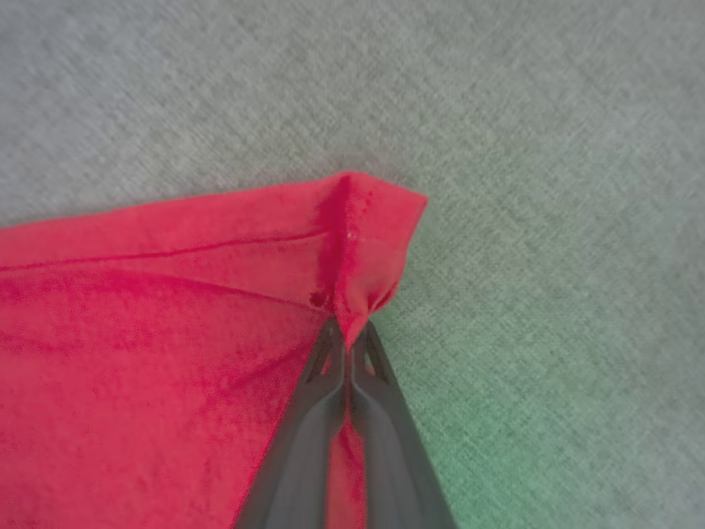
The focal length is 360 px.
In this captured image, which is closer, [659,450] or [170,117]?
[170,117]

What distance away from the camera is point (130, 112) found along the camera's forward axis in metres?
0.08

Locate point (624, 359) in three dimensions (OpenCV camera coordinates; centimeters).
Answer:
(8.0, 2.8, 10.8)

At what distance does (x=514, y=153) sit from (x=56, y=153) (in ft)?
0.37

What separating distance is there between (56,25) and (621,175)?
5.83 inches

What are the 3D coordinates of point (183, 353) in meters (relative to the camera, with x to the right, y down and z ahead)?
(-0.042, 0.022, 0.091)

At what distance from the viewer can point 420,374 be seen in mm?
98

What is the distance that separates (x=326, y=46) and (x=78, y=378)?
10.2 centimetres

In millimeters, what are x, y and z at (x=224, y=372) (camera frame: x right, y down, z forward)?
(-33, 27, 92)

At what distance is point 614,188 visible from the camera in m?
0.10

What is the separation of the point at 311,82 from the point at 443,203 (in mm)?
44

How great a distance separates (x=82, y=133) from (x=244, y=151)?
0.122ft

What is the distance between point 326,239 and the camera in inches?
3.50

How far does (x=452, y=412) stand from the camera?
0.10 m

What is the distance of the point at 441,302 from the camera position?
9.7cm

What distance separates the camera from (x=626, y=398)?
0.359 ft

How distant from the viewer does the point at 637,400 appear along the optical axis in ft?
0.36

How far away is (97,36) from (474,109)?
91mm

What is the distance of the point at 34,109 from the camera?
0.262 ft

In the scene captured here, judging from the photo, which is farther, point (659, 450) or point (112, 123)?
point (659, 450)

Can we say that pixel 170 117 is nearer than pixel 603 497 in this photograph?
Yes
